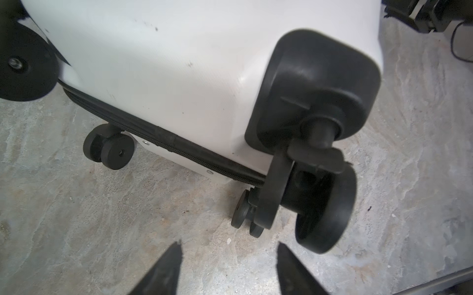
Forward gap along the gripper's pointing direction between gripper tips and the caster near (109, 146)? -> 6.6 in
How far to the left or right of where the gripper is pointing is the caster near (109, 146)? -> 6.9 in to the left
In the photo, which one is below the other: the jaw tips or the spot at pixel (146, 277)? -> the spot at pixel (146, 277)
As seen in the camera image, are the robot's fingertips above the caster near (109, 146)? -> no
